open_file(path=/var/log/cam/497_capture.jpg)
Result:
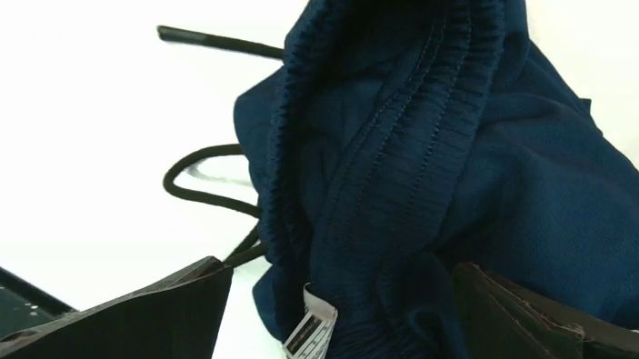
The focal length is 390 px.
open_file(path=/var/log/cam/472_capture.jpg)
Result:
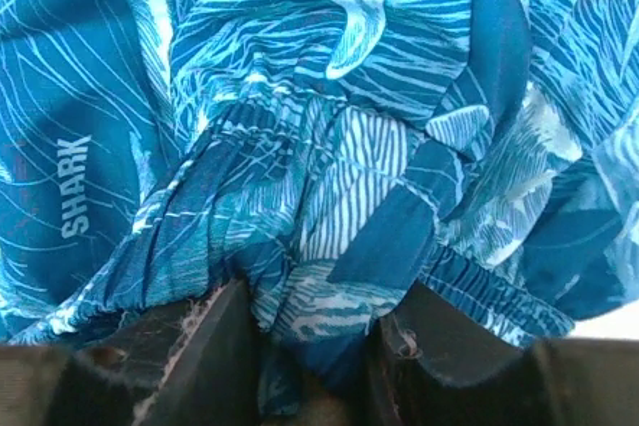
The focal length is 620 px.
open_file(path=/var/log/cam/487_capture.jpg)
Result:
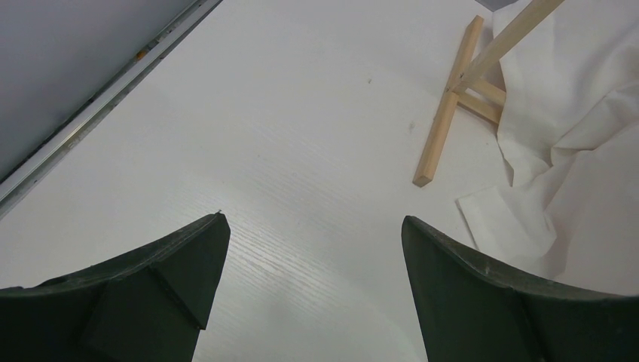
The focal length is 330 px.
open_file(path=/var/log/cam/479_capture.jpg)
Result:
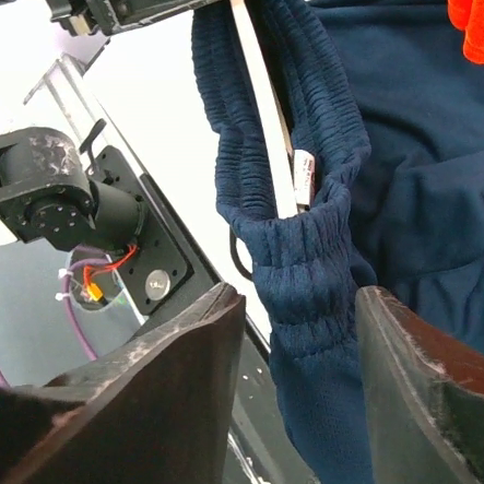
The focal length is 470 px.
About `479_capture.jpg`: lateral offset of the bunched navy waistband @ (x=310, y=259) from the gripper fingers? 0.4 cm to the right.
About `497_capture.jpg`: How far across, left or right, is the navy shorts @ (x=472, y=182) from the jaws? 5.1 cm to the right.
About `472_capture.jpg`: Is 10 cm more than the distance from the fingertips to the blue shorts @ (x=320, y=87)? yes
